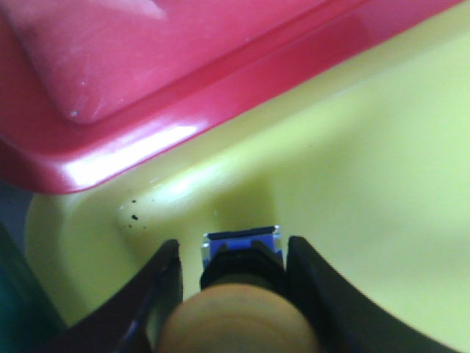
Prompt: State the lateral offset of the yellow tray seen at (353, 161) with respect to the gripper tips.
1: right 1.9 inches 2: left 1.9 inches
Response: 1

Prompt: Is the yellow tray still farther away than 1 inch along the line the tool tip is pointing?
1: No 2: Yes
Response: 2

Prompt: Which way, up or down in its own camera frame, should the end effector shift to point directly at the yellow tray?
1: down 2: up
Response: 2

